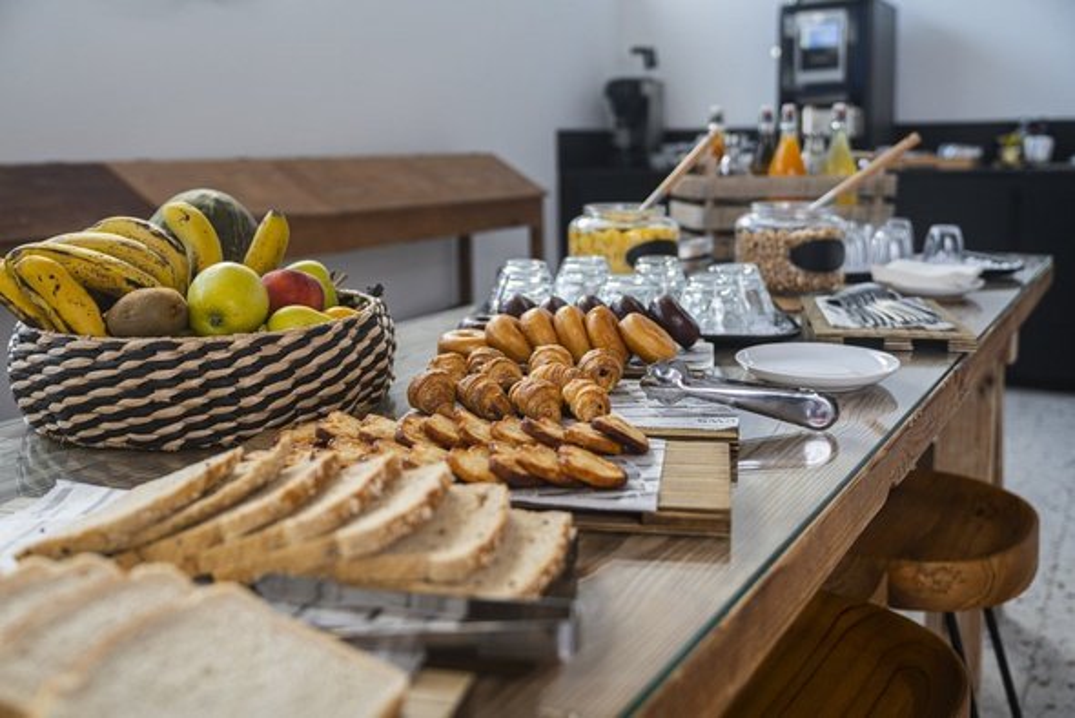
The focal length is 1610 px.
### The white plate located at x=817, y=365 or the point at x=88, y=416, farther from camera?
The white plate located at x=817, y=365 is further.

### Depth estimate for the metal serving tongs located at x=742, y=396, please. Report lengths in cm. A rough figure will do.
Roughly 165 centimeters.

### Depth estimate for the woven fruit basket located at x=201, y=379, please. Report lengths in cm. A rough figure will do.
The camera is 159 centimeters from the woven fruit basket located at x=201, y=379.

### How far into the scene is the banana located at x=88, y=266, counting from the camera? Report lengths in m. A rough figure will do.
The camera is 1.67 meters from the banana located at x=88, y=266.

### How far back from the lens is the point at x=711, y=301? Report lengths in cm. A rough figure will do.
The depth is 207 centimeters.

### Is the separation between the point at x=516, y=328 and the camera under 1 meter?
No

